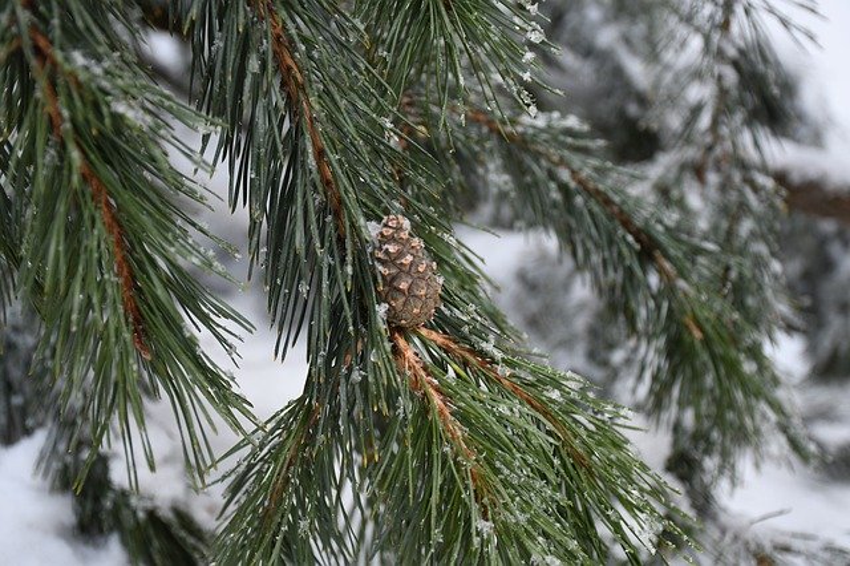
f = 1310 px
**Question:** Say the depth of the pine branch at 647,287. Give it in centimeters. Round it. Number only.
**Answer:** 79

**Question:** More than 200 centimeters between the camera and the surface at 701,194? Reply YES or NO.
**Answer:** NO

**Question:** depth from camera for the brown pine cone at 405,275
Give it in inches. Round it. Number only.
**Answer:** 20

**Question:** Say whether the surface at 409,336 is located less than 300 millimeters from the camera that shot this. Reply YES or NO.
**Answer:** NO

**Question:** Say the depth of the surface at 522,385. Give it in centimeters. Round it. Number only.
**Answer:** 53

